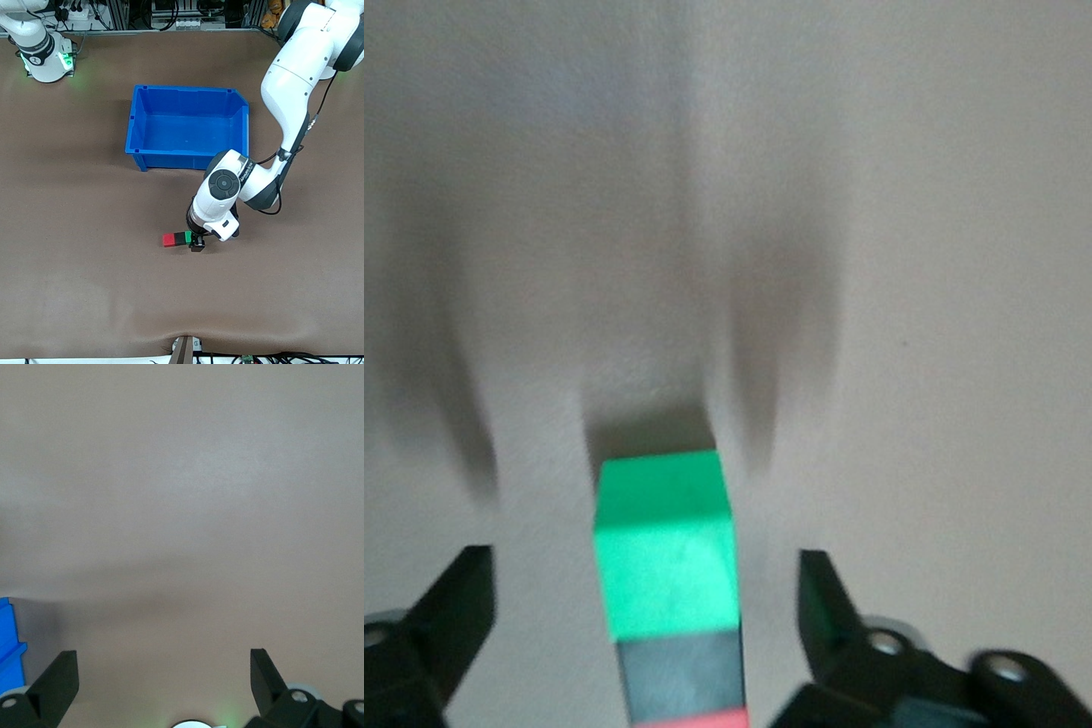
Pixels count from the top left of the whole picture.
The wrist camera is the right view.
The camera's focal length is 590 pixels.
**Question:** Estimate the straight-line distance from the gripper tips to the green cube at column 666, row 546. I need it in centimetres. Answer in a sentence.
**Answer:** The distance separating the green cube at column 666, row 546 from the fingertips is 3.6 cm.

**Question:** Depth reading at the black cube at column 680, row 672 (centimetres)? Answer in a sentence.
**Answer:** The black cube at column 680, row 672 appears at a camera distance of 14.8 cm.

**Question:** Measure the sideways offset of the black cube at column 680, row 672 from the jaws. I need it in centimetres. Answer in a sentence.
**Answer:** The arm's lateral step to align the jaws with the black cube at column 680, row 672 is 0.9 cm right.

